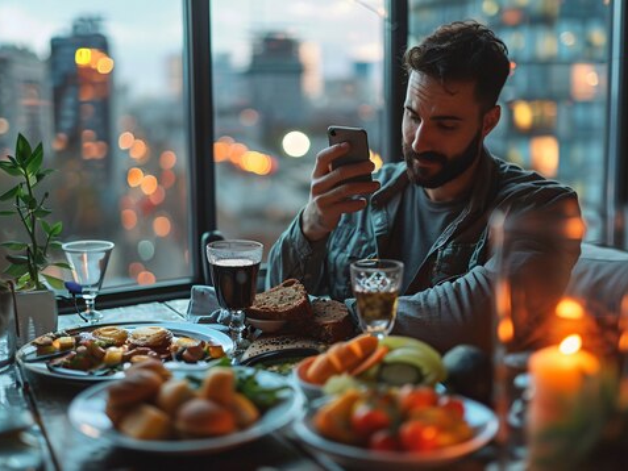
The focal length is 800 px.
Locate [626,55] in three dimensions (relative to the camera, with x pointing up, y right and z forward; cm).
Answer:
(66, 114, 298)

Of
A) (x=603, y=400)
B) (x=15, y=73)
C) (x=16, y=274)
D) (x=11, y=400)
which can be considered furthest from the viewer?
(x=15, y=73)

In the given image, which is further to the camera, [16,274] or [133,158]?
[133,158]

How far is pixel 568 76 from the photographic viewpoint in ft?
10.2

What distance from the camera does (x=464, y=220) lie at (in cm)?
197

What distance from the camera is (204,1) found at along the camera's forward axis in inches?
91.4

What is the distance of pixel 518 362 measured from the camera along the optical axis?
3.52 feet

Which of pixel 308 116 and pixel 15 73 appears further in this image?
pixel 308 116

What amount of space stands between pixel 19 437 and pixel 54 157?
133cm

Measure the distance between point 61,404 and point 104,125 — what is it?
1212 mm

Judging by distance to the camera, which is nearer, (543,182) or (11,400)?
(11,400)

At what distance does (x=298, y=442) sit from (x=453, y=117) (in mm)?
1104

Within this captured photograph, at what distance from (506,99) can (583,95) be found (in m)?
0.35

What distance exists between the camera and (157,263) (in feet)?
8.13

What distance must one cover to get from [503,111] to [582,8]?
1.62 ft

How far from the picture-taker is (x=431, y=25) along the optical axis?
108 inches

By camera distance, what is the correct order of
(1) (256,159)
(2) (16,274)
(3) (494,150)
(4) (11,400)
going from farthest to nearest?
(3) (494,150), (1) (256,159), (2) (16,274), (4) (11,400)

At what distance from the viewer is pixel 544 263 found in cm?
154

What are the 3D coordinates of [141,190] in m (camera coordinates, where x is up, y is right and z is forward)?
(0.14, -0.52, 2.43)

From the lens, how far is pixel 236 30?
245 cm

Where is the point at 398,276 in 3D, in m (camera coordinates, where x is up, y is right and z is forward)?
(-0.07, 0.14, 1.34)

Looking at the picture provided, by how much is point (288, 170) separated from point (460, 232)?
883 mm

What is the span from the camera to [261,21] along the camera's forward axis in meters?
2.51
